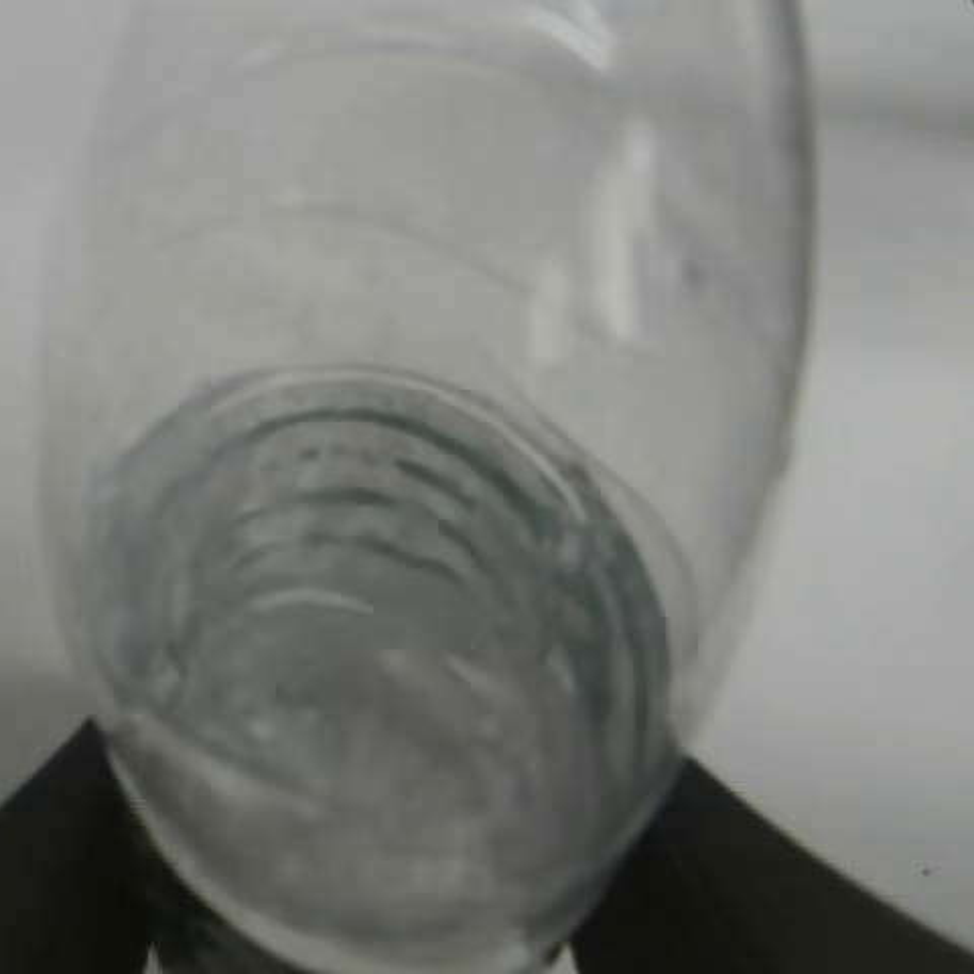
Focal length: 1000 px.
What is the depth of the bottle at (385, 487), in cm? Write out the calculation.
True size ≈ 16.0 cm
Endpoints: (45, 487), (772, 487)
Apparent size = 772 - 45 = 727 px
Depth = focal length · true size / apparent size = 1000 · 16.0 / 727 = 22.0 cm
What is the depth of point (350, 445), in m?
0.216
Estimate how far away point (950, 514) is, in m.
0.214
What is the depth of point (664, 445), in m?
0.247
